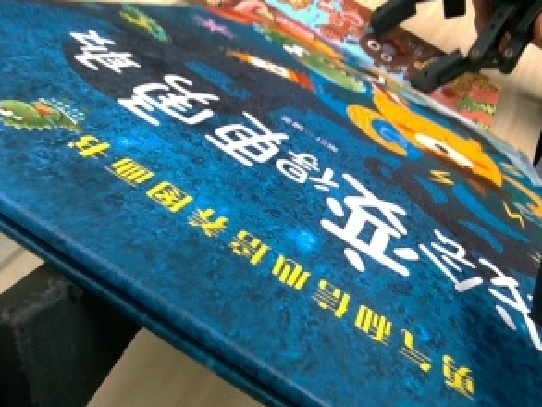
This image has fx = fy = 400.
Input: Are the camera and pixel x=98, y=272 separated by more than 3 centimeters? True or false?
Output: True
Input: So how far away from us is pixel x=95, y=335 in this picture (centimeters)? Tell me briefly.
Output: Maybe 7.1 centimeters.
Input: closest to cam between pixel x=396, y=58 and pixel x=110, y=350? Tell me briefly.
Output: That would be pixel x=110, y=350.
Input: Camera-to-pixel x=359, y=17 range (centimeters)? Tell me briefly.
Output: Approximately 35.6 centimeters.
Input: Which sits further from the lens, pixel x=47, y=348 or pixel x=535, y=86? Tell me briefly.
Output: Pixel x=535, y=86 lies farther out.
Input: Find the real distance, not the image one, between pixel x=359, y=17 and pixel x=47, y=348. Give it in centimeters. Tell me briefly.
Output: 36.8 centimeters or so.
